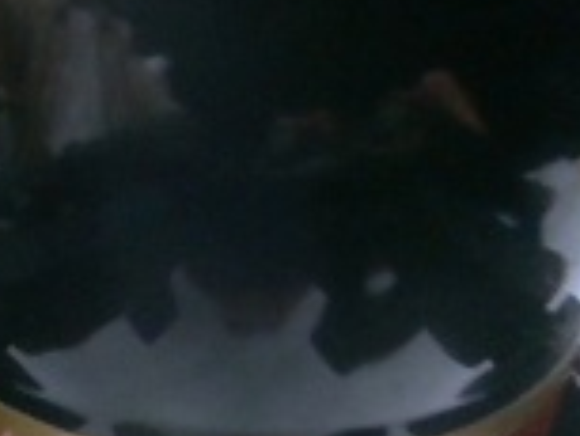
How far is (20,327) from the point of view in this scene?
0.049m

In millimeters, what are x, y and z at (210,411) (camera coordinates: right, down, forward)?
(-5, 12, 52)

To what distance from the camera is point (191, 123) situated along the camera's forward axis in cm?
5.2

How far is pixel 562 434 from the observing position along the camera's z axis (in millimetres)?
85

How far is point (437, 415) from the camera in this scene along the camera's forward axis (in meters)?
0.058

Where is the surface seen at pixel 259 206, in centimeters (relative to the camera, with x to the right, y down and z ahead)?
(-0.2, -0.1, 5.4)

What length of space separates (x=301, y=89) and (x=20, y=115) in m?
0.017

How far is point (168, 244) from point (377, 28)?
0.019 metres

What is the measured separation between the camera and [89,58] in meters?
0.050

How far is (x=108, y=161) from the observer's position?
0.052 meters

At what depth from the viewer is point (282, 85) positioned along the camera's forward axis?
0.169 feet

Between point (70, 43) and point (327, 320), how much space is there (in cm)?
2.6

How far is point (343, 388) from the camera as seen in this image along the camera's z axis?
5.4 cm

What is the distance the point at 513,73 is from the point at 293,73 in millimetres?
14

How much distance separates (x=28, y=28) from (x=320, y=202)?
0.071 ft

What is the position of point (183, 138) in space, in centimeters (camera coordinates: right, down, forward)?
(-0.7, -0.5, 5.2)

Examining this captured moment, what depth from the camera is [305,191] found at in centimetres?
5.5
